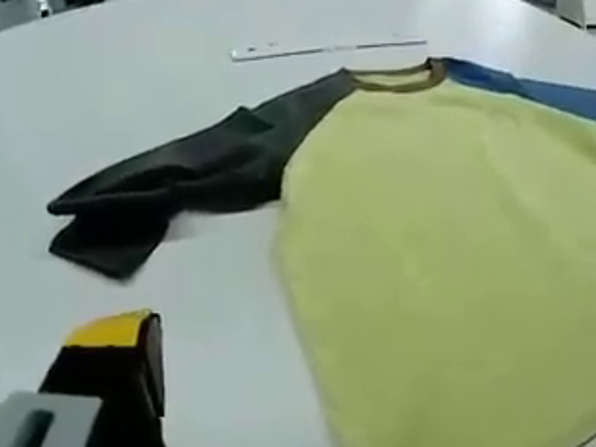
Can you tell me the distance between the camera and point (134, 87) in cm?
47.3

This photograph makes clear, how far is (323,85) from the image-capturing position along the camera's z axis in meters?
0.42

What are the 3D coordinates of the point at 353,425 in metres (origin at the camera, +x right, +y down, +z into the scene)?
(0.023, 0.103, 0.183)

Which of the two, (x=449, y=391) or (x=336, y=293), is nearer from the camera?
(x=449, y=391)

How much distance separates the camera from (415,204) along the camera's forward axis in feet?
0.95

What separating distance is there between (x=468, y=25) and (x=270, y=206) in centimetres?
56.9

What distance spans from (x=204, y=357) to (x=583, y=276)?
0.821 feet

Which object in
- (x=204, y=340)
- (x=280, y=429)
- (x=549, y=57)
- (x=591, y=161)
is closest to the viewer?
(x=280, y=429)

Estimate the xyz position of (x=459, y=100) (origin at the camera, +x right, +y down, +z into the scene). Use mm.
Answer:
(173, -131, 391)

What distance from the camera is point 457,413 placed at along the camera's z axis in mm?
178

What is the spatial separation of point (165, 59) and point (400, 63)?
34.5 centimetres

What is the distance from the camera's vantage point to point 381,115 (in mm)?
376

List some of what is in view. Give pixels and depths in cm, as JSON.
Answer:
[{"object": "thin white strip", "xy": [327, 49], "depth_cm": 52.5}, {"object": "garment", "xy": [487, 255], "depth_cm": 24.9}]

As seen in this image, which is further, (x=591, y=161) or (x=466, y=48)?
(x=466, y=48)

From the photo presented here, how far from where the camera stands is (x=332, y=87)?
1.363ft

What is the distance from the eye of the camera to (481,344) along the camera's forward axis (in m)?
0.20

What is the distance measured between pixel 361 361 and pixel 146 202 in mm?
184

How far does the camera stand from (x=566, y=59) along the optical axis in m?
0.51
